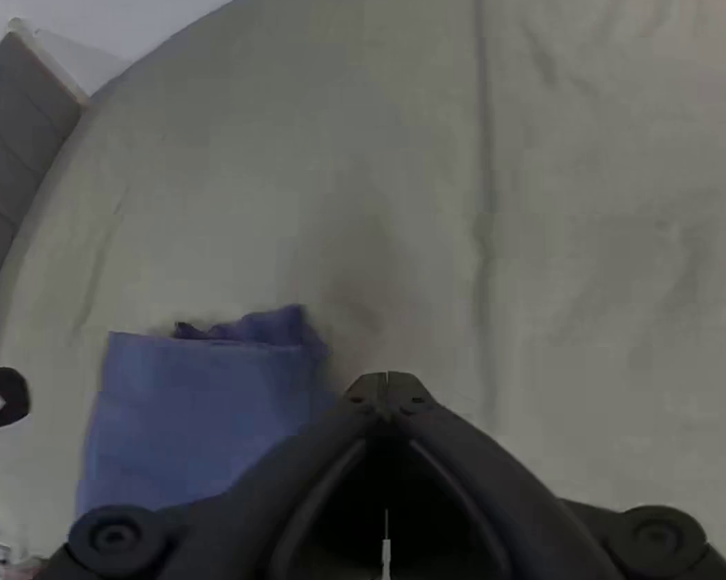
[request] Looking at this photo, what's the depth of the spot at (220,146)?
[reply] The range from the camera to the spot at (220,146) is 438 mm.
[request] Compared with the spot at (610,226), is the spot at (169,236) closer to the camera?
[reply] no
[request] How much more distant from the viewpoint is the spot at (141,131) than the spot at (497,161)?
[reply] With the spot at (497,161) set to zero depth, the spot at (141,131) sits at 306 mm.
